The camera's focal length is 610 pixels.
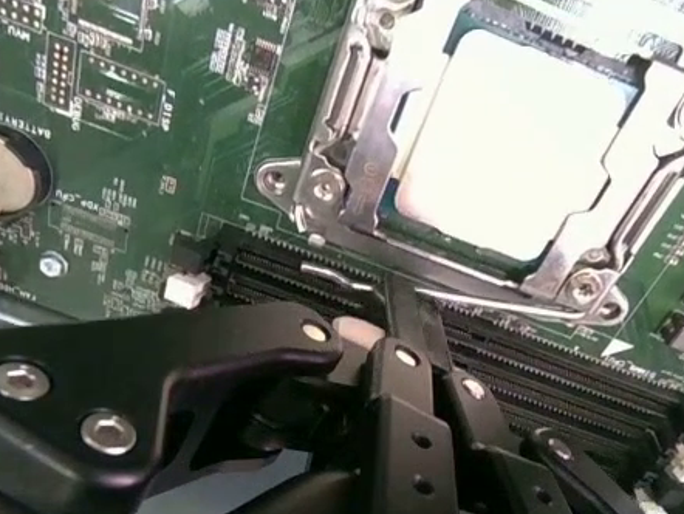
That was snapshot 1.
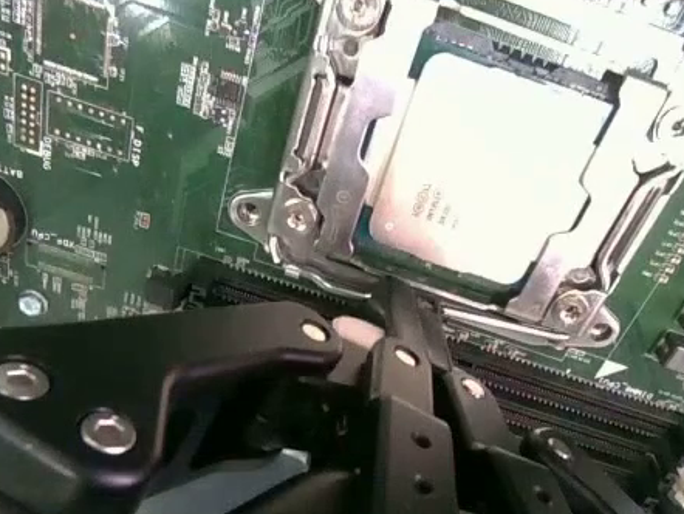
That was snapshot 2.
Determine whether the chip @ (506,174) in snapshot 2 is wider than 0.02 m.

Yep.

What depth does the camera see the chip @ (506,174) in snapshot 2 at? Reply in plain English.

The chip @ (506,174) in snapshot 2 is at a depth of 0.133 m.

